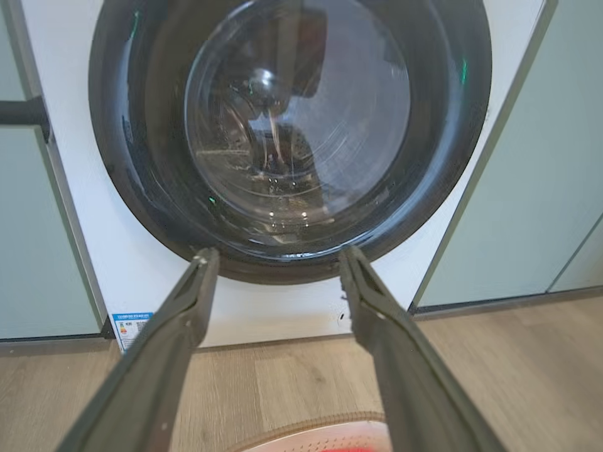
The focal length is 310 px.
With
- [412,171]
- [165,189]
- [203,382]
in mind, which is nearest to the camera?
[165,189]

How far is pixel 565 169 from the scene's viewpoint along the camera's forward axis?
1.960 feet

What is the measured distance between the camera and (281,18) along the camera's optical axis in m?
0.336

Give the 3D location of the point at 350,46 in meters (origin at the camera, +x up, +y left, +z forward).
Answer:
(0.221, -0.060, 0.373)

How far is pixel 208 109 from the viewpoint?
371 millimetres

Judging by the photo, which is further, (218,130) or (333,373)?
(333,373)

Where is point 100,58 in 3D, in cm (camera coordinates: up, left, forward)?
(16.4, 19.7, 28.1)

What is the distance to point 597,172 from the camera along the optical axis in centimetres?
63.1

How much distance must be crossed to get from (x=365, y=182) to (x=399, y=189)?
0.168 feet

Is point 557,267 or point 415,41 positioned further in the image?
point 557,267

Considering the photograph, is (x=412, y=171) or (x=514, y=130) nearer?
(x=412, y=171)

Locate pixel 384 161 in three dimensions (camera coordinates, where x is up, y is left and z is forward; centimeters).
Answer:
(9.6, -12.2, 45.9)

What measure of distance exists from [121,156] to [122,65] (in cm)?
9.9

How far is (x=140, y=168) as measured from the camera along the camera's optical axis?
1.178 feet

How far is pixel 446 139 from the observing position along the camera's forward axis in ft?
1.417

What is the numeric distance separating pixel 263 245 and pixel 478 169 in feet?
1.282

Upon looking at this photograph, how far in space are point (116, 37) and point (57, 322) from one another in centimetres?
49.4

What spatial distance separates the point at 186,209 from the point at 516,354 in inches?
32.96

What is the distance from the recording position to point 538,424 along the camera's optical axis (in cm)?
61.9

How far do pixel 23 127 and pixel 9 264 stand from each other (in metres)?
0.227

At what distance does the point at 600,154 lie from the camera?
0.605 meters

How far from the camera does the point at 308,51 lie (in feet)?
1.205

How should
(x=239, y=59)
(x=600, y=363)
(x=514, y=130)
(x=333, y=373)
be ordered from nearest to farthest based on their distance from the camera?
(x=239, y=59), (x=514, y=130), (x=333, y=373), (x=600, y=363)
